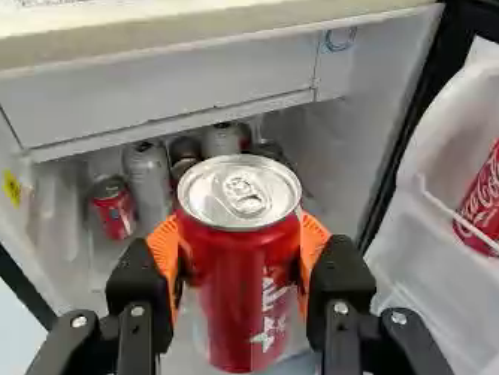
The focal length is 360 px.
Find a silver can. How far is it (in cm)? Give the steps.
Position in the image: (223, 138)
Endpoints: (202, 140), (241, 140)
Apparent size = 241 - 202 = 39 px
Real size ~ 6.0 cm
Distance from the camera = focal length * real size / apparent size = 360 * 6.0 / 39 = 55.4 cm
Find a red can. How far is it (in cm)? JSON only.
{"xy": [111, 197], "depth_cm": 51.1}
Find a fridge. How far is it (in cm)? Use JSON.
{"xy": [386, 90], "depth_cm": 38.3}
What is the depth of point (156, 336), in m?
0.12
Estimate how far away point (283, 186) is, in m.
0.17
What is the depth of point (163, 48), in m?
0.25
